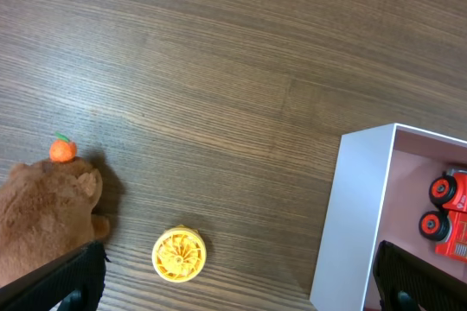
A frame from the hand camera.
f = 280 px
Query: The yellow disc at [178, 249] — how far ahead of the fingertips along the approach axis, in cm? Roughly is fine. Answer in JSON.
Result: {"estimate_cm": 13}
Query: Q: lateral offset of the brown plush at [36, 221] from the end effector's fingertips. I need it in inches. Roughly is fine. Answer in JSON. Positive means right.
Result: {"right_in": -6}
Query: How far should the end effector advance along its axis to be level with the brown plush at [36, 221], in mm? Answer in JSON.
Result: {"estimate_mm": 90}
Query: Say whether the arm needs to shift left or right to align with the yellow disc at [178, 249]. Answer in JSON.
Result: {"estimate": "left"}
